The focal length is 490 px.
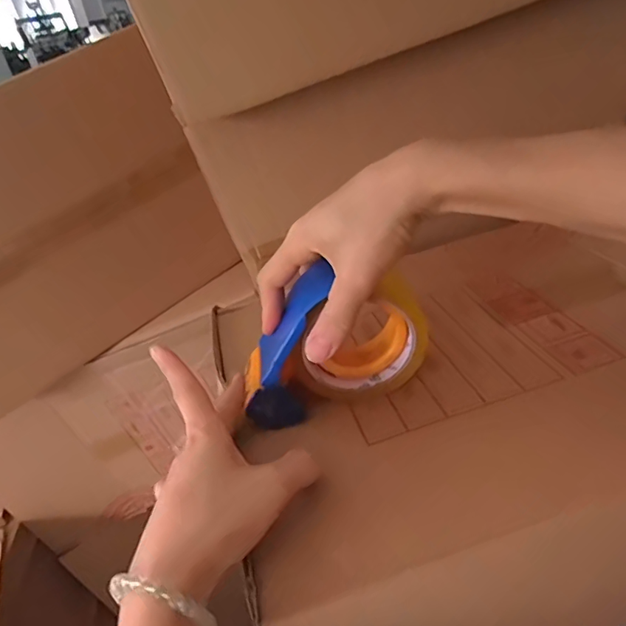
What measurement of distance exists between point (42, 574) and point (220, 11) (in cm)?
95.4

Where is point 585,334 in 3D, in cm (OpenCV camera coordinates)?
(21.1, 1.6, 38.0)

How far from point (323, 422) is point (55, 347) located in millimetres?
529

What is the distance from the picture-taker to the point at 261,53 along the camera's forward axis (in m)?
0.495

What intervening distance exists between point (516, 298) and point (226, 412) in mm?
274

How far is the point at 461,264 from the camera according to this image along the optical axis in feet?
1.654

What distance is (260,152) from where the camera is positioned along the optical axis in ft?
1.828

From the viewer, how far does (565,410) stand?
13.38 inches

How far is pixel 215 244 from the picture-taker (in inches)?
30.53

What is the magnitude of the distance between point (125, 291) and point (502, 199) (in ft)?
2.055

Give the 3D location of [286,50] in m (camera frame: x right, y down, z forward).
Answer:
(-0.028, -0.270, 0.504)

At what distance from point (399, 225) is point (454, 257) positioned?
25.2 centimetres

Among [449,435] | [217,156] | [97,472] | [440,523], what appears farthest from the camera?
[97,472]

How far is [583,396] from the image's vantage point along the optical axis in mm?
343

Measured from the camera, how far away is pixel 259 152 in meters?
0.557

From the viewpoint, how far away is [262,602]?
0.256 meters

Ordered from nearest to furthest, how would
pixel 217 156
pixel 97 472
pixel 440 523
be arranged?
pixel 440 523 < pixel 217 156 < pixel 97 472

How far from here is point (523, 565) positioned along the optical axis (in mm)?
273

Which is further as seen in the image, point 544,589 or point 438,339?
point 438,339

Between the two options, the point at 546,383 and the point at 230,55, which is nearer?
the point at 546,383

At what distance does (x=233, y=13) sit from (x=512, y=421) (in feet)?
1.439

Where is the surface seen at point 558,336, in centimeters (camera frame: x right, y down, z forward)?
(19.2, 1.9, 38.4)

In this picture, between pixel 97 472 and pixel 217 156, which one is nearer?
pixel 217 156
